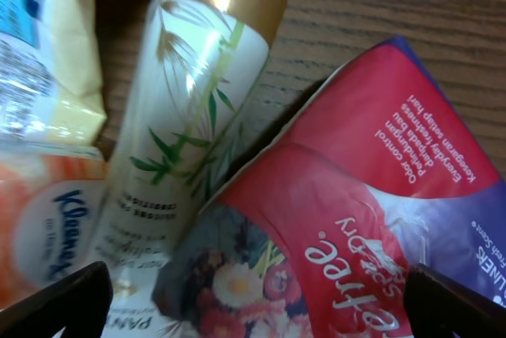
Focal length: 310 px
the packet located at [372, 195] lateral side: Right.
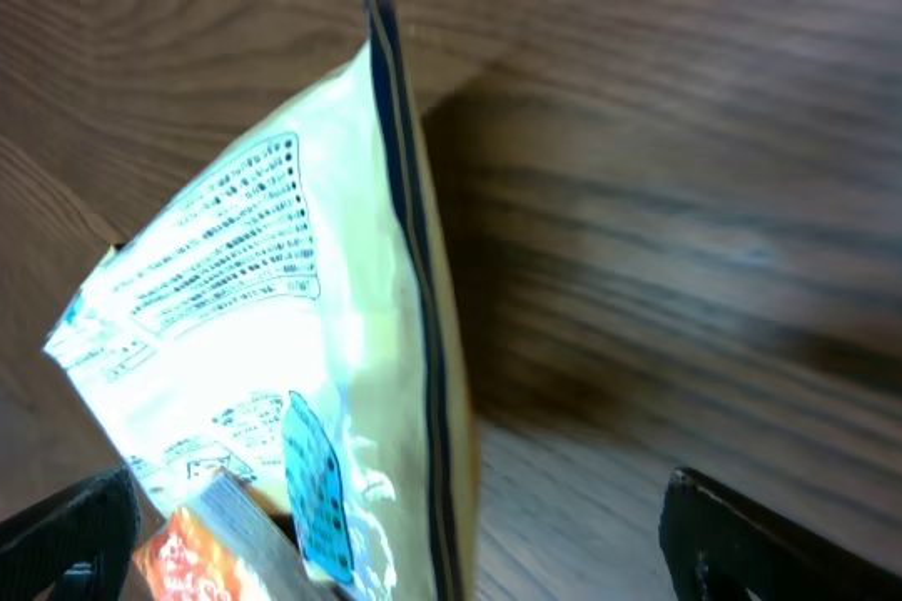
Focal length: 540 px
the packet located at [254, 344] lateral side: Left.
